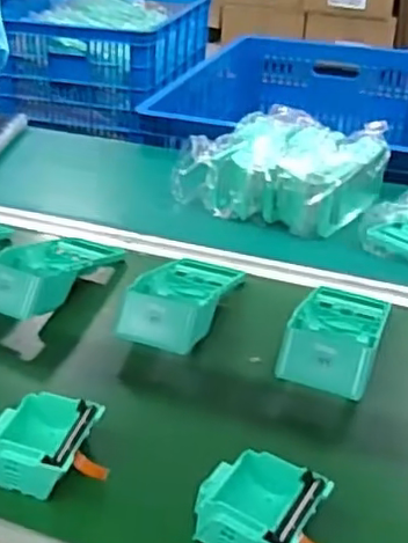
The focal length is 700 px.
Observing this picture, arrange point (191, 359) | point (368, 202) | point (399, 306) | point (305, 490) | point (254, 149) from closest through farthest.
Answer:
point (305, 490), point (191, 359), point (399, 306), point (254, 149), point (368, 202)

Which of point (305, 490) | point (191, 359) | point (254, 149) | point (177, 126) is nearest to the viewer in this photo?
point (305, 490)

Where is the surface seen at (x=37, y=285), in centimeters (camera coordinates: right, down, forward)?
(-16.9, 1.4, 70.4)

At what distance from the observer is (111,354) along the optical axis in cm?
69.2

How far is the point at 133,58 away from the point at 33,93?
12.98 inches

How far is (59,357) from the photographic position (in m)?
0.692

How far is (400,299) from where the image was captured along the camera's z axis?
793 millimetres

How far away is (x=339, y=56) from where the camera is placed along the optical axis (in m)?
1.781

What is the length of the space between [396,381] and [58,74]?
1.528 meters

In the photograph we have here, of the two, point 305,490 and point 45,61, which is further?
point 45,61

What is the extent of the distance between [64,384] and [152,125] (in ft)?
2.155

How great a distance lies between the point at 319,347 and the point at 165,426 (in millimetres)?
153

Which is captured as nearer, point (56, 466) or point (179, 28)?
point (56, 466)

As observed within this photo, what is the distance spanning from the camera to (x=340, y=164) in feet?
3.047

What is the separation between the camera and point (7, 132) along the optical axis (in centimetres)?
112.9

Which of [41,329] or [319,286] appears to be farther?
[319,286]

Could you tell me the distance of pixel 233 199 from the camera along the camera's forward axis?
3.098 feet

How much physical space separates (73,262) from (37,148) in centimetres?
46.4

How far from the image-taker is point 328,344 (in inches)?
24.64

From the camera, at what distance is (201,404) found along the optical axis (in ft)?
2.080

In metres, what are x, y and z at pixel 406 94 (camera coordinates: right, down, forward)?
(0.503, -0.443, 1.762)

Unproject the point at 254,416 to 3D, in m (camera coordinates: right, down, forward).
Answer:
(0.045, 0.131, 0.637)

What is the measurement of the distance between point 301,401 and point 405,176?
1.890ft
